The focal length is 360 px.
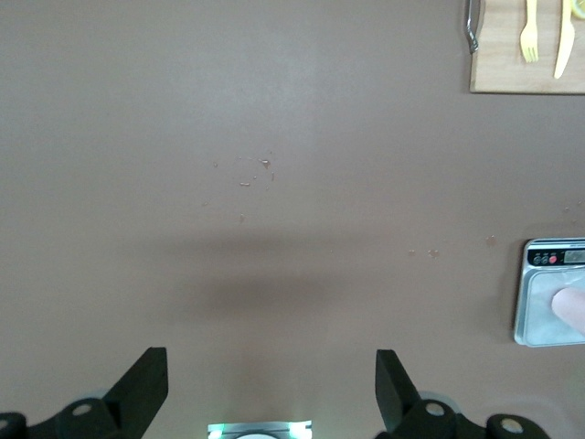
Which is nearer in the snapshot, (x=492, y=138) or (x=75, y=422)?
(x=75, y=422)

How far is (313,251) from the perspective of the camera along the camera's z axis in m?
0.610

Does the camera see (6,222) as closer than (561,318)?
Yes

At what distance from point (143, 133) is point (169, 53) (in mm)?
126

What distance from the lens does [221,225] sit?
1.931 ft

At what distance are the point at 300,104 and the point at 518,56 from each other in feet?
1.168

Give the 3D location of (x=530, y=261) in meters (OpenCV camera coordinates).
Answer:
(0.416, 0.067, 0.621)

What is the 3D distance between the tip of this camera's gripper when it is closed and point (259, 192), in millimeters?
435

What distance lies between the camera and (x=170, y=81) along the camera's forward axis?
53.5cm

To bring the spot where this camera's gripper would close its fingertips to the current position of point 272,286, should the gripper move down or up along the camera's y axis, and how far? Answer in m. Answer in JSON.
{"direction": "down", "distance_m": 0.048}

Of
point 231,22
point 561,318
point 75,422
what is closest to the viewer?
point 75,422

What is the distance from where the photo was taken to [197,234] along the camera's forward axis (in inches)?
23.20

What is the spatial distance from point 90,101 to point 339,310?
529 millimetres

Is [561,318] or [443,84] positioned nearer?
[443,84]

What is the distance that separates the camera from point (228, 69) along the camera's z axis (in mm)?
538

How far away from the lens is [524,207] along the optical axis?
0.621m

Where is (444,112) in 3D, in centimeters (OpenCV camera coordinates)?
(24.4, -18.2, 57.5)

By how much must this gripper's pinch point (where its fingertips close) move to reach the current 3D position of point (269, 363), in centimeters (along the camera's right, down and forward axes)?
(-3.8, 19.5, 48.6)

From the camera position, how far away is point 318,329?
0.642m

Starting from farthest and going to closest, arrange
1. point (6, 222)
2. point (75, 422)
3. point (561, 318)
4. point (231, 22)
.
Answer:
1. point (561, 318)
2. point (6, 222)
3. point (231, 22)
4. point (75, 422)

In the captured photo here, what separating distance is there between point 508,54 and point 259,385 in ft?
2.320

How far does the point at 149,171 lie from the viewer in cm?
56.2

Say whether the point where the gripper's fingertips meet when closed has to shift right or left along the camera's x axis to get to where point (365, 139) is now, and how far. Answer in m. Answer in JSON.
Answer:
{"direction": "right", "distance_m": 0.124}

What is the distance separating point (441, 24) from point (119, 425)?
2.096 feet

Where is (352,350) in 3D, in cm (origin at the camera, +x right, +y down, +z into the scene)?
(10.6, 23.6, 65.7)

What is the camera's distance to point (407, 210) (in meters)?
0.607

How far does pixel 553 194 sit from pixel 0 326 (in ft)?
3.227
